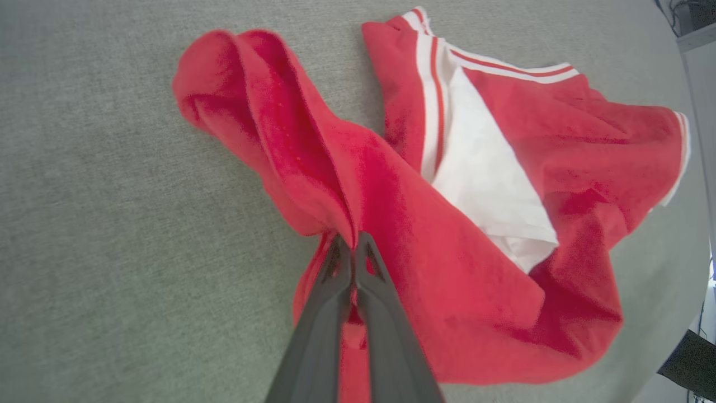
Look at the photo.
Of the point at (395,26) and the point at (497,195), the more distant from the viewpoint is the point at (395,26).
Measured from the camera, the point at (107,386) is 117 millimeters away.
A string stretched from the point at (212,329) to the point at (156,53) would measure 150 millimeters.
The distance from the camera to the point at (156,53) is 145 millimeters.
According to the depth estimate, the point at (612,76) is 307 millimeters from the camera.
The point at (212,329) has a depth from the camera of 135 millimeters.
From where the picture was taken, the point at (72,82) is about 129 millimeters away.
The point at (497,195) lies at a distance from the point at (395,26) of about 135 millimeters.
